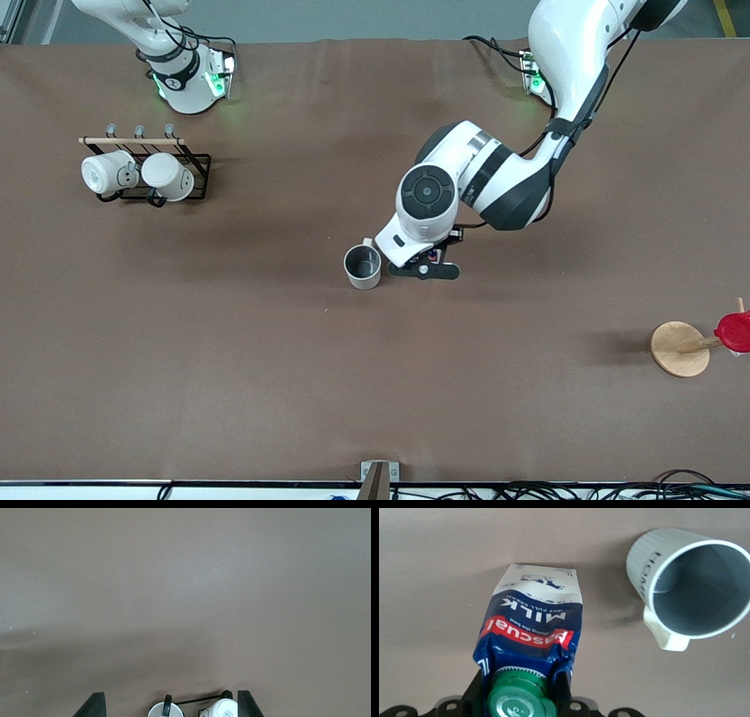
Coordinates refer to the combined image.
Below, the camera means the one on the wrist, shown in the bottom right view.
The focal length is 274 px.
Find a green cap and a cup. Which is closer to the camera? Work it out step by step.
Green cap: at (520, 703), depth ≈ 13.4 cm
Cup: at (694, 589), depth ≈ 28.1 cm
Compare the depths: 13.4 < 28.1
Closer: green cap
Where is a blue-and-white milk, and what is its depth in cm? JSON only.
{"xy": [533, 624], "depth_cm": 16.7}
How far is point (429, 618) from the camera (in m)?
0.351
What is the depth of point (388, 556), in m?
0.326
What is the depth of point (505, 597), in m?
0.186
